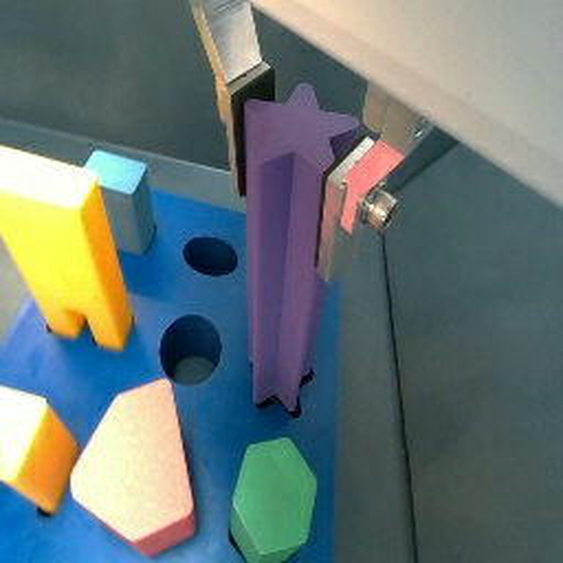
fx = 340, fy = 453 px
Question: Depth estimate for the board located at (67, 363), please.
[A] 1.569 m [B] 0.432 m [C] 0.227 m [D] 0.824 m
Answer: C

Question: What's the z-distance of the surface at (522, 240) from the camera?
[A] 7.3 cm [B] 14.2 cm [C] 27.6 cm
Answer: C

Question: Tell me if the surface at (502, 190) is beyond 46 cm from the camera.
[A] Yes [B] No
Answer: B

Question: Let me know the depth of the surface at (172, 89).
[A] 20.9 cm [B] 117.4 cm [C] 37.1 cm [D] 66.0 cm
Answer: C

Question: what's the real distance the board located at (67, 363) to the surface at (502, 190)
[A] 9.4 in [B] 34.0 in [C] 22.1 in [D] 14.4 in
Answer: D

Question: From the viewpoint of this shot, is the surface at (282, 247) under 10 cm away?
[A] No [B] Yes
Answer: A

